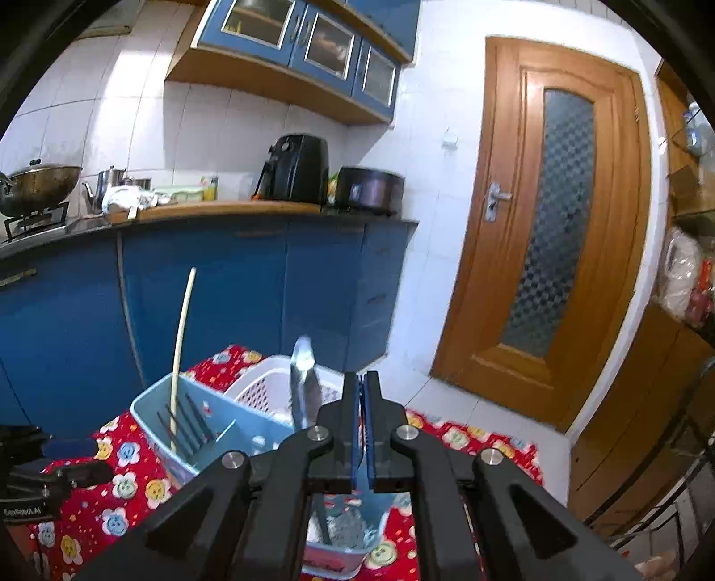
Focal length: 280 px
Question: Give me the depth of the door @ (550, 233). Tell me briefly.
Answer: Estimated at 946 millimeters.

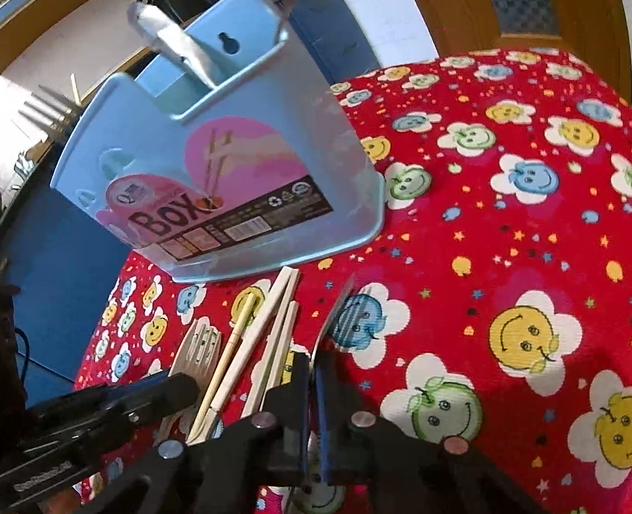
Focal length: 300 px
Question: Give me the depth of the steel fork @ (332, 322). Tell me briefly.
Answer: Estimated at 139 millimeters.

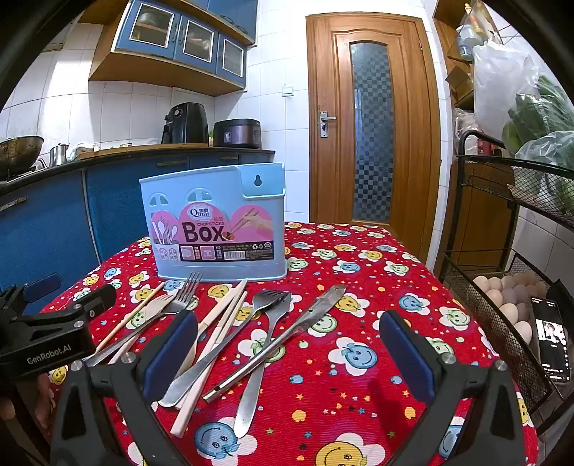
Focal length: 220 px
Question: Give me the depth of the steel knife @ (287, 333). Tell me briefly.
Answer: Estimated at 179 millimeters.

